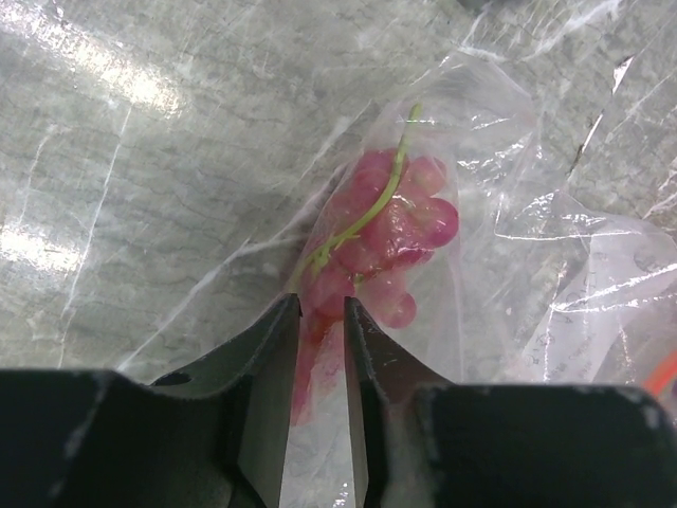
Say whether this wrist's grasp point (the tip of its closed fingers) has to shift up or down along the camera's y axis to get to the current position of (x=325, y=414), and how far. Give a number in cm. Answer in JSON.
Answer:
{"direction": "down", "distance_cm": 6.7}

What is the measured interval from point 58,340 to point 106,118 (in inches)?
3.48

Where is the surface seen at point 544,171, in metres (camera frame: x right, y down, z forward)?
(0.124, -0.051, 0.246)

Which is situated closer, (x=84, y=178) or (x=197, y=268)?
(x=84, y=178)

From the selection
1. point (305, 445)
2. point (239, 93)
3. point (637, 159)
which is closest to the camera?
point (239, 93)

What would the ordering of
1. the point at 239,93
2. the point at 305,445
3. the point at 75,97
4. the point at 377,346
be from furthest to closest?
the point at 305,445 → the point at 239,93 → the point at 75,97 → the point at 377,346

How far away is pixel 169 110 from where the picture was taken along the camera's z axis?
0.521 feet

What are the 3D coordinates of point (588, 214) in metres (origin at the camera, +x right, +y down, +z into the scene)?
(0.165, -0.028, 0.270)

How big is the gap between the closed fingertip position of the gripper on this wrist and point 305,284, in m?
0.035

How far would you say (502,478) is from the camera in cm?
2.9

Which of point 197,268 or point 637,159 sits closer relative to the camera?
point 197,268

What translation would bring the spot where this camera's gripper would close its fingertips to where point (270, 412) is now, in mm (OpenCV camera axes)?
(-11, 21, -48)

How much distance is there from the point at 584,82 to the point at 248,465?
272 millimetres

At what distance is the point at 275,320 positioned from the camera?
0.116 meters

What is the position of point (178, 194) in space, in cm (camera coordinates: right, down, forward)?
(-6.4, -2.5, 16.7)

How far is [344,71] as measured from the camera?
0.599 feet

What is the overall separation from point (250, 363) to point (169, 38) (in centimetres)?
13.2

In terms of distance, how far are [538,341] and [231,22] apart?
26.1 cm

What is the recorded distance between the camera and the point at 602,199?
272 mm

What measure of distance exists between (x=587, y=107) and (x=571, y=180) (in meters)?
0.044

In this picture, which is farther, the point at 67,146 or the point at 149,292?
the point at 149,292

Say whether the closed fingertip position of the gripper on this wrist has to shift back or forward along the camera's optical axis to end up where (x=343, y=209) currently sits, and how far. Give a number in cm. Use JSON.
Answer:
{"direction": "forward", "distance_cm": 2.5}

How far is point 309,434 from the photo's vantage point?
0.724 ft

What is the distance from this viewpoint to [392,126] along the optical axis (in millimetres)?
198

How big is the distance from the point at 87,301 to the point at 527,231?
0.235 meters

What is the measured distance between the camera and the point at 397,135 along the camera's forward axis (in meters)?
0.201

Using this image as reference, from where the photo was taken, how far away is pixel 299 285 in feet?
0.611
